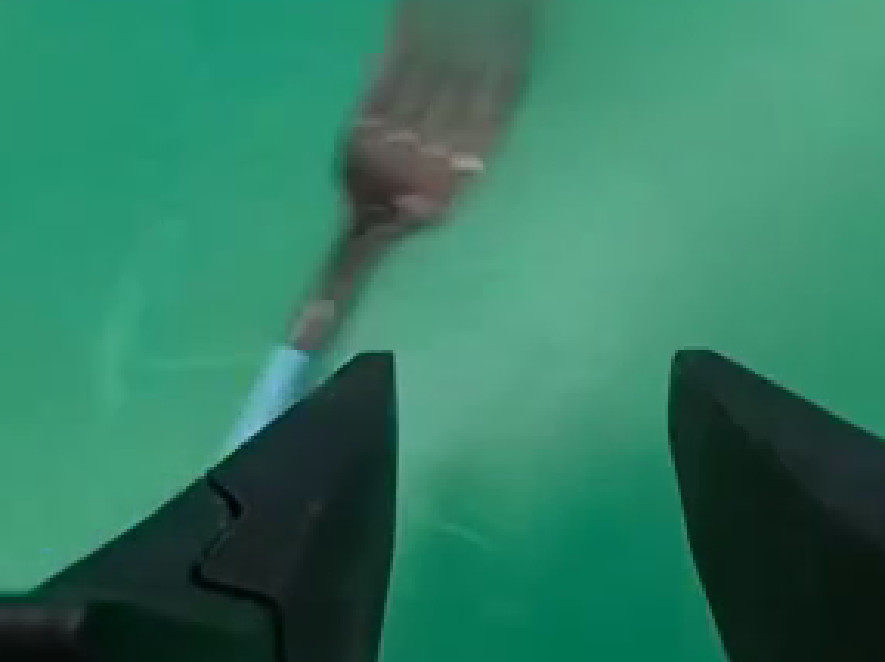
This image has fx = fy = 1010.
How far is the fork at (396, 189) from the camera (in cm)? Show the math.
Actual size: about 2.0 cm
Edges: (341, 168), (451, 210)
Apparent size = sqrt((451 - 341)^2 + (210 - 168)^2) = 118 px
Depth = focal length * actual size / apparent size = 1010 * 2.0 / 118 = 17.1 cm
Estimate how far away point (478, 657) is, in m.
0.145
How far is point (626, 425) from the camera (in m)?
0.153
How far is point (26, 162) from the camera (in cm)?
17.2
